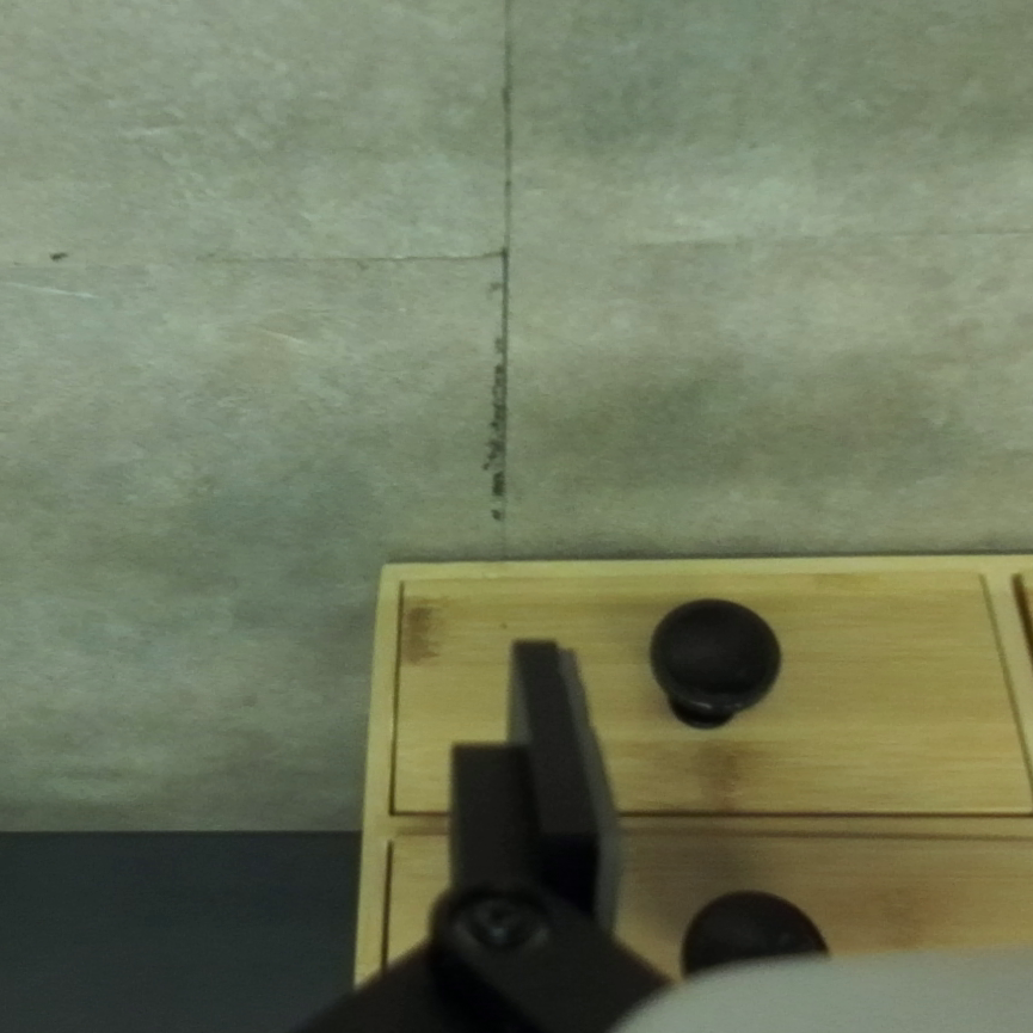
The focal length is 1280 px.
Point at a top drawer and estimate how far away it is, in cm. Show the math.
Position in the image: (877, 736)
Endpoints: (395, 693), (1009, 693)
Size in pixels = 1009 − 395 = 614 px
Physical size ≈ 15.2 cm
Depth = focal length × physical size ÷ size in pixels = 1280 × 15.2 ÷ 614 = 31.7 cm
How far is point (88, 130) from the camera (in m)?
0.24
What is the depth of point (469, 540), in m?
0.35
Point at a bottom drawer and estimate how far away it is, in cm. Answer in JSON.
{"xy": [901, 893], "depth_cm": 29.1}
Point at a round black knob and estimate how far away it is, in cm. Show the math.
Position in the image: (709, 643)
Endpoints: (661, 689), (766, 623)
Size in pixels = √((766 − 661)² + (689 − 623)²) = 124 px
Physical size ≈ 3.1 cm
Depth = focal length × physical size ÷ size in pixels = 1280 × 3.1 ÷ 124 = 32.0 cm
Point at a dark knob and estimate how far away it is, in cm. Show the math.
Position in the image: (750, 924)
Endpoints: (685, 938), (808, 918)
Size in pixels = √((808 − 685)² + (938 − 918)²) = 125 px
Physical size ≈ 2.6 cm
Depth = focal length × physical size ÷ size in pixels = 1280 × 2.6 ÷ 125 = 26.6 cm
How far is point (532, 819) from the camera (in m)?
0.12
